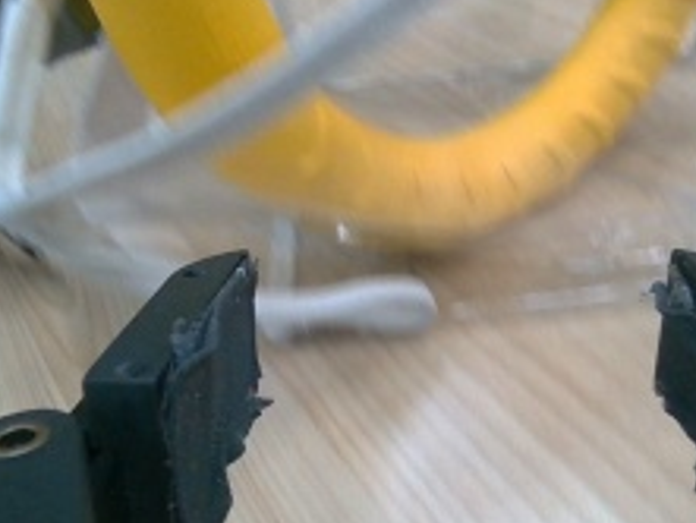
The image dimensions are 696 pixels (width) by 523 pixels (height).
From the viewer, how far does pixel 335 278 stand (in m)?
0.279

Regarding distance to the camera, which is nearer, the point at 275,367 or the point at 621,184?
the point at 275,367

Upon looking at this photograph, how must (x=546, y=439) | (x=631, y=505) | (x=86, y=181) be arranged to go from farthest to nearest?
(x=546, y=439) > (x=631, y=505) > (x=86, y=181)

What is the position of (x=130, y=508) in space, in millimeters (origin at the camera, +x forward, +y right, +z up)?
(75, -23, -27)

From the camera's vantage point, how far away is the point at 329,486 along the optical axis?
0.698 feet

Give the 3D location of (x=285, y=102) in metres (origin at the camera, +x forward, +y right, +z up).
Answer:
(0.142, -0.013, 0.033)

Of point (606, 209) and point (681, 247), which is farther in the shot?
point (606, 209)

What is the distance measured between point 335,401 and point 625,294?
0.114 metres

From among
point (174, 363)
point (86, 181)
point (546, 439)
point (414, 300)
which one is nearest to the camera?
point (174, 363)

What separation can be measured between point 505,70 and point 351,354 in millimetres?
219

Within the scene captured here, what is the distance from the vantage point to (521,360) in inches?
9.27

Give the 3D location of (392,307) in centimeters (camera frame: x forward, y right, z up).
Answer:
(24.6, 1.6, -1.6)

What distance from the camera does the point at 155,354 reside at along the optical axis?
0.247 feet

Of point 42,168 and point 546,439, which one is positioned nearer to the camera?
point 546,439

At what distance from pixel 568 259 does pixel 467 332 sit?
0.055 m

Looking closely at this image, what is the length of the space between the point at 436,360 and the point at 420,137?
149 millimetres

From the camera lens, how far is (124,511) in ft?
0.245

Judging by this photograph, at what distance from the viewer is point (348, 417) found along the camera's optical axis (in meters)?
0.230

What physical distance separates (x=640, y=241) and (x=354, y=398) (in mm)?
133

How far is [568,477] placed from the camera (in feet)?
0.659

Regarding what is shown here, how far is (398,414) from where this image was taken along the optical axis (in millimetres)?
228

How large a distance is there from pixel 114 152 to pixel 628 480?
0.546 ft

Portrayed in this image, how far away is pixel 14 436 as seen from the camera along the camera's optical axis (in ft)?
0.228
